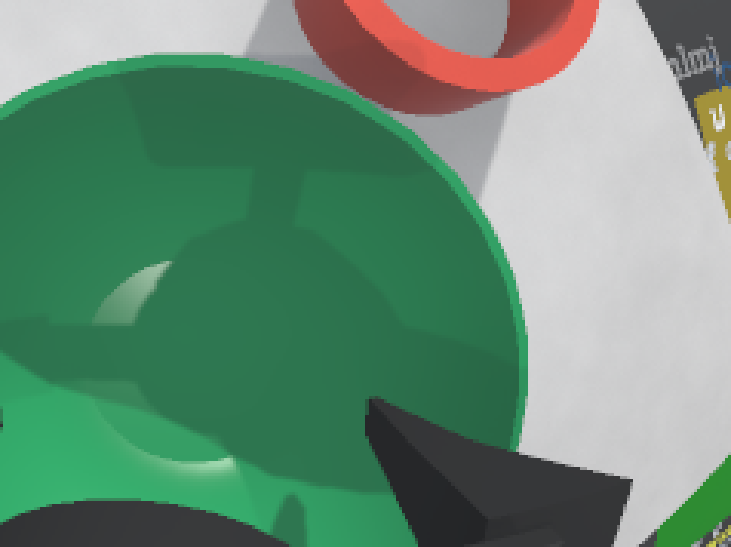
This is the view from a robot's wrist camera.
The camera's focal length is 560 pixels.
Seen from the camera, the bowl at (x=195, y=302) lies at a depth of 17.3 cm.
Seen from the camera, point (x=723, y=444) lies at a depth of 26.2 cm.
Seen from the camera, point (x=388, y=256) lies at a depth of 16.6 cm.
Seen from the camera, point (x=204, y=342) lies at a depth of 17.6 cm.
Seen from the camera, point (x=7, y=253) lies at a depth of 13.9 cm.
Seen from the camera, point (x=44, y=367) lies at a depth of 16.0 cm.
